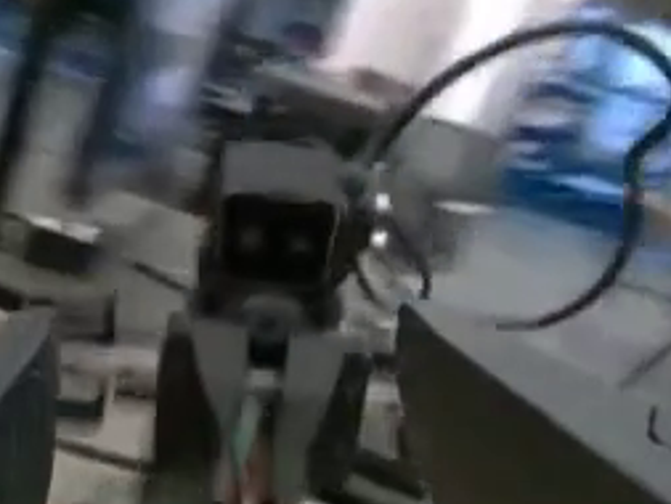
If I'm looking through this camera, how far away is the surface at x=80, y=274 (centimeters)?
~111.7 cm

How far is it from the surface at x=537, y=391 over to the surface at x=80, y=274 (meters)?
~1.092 m

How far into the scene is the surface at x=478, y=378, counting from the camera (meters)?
~0.091 m

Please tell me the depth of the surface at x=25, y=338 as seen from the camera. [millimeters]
~90 mm

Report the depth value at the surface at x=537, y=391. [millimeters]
~85 mm

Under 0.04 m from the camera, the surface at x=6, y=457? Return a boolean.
false

